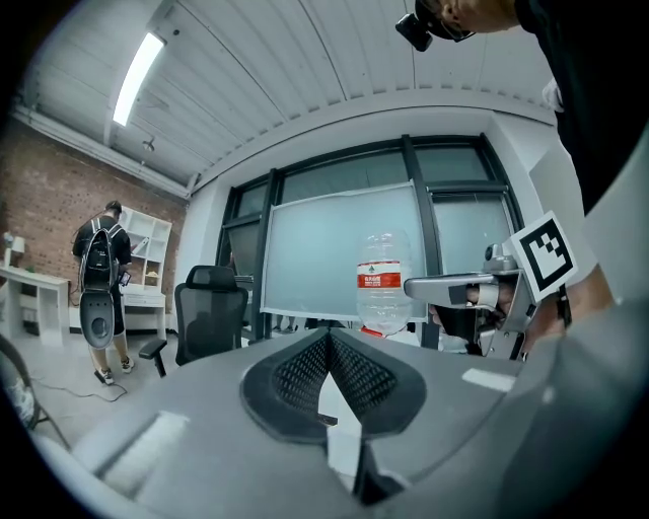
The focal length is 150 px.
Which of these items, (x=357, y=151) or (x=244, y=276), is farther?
(x=244, y=276)

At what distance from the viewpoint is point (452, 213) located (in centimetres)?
106.6

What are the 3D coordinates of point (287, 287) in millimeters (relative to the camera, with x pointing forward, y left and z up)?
(1528, 395, -315)

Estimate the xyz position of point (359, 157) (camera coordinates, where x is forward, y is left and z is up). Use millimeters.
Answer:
(1551, -382, 1134)

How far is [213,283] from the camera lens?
0.929 meters

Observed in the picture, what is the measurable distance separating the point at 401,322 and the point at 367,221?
993 millimetres

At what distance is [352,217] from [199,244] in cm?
205.7

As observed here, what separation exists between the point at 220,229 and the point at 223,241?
0.195 meters

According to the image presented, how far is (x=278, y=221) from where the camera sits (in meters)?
1.725

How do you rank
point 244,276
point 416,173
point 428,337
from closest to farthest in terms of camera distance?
point 428,337, point 416,173, point 244,276

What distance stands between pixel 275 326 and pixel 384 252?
1.535 meters

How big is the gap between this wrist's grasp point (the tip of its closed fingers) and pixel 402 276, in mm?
505

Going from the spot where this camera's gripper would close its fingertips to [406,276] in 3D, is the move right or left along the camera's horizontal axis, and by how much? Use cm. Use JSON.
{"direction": "right", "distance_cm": 29.6}

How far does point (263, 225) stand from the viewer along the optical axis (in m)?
1.695

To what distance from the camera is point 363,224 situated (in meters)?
1.337

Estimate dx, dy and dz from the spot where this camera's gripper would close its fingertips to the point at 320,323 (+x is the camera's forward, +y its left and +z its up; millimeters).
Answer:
(1285, 56, -591)

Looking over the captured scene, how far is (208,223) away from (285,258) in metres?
1.345

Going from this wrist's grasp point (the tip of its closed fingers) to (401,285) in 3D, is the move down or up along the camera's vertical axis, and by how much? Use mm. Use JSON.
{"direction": "down", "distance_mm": 52}

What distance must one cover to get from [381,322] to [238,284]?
175.4 cm

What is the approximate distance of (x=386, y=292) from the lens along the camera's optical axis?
1.758ft

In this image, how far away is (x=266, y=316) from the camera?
63.16 inches

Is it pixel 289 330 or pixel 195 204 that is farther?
pixel 195 204

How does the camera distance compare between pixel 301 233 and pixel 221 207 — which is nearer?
pixel 301 233

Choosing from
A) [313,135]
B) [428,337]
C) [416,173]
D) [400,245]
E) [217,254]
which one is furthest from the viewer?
[217,254]

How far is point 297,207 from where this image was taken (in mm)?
1659

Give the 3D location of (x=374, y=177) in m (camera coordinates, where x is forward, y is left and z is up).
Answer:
(1.443, -0.503, 0.817)

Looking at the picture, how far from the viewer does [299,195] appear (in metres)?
1.756
